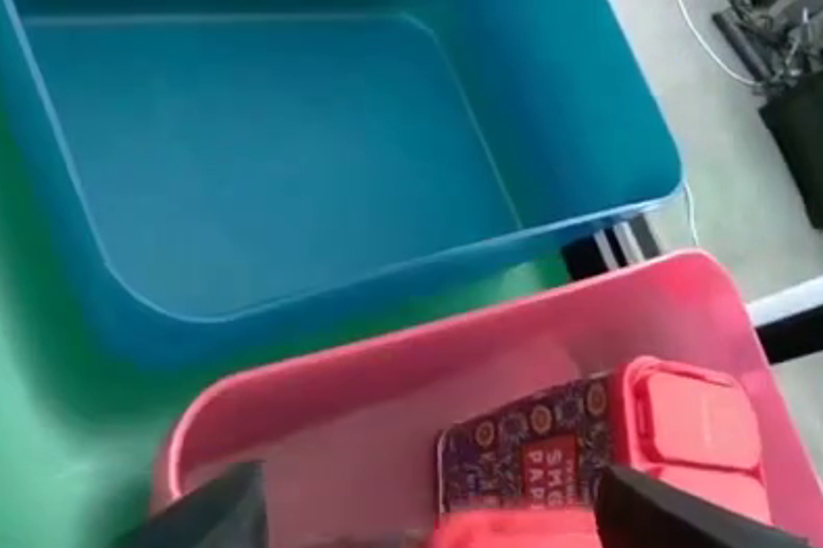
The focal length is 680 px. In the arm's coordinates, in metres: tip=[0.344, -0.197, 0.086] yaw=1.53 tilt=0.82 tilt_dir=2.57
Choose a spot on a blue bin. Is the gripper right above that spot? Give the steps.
Blue bin: pixel (309, 155)
Spot straight below the gripper: (267, 532)
Offset right in the image ≈ 0.004 m
Offset up in the image ≈ 0.116 m
Image right, in the arm's axes = (cos(yaw), sin(yaw)) = (cos(1.53), sin(1.53)) = (0.041, 0.999)
Image up, in the arm's axes = (-sin(yaw), cos(yaw)) = (-0.999, 0.041)
Move = offset right × image right + offset up × image up = 0.004 × (0.041, 0.999) + 0.116 × (-0.999, 0.041) = (-0.116, 0.009) m
Goal = tip + move = (0.344, -0.197) + (-0.116, 0.009) = (0.228, -0.188) m
Distance to move = √((-0.116)² + 0.009²) = 0.116 m
Lined up (within 0.02 m)? 0.116 ≥ 0.02, so no
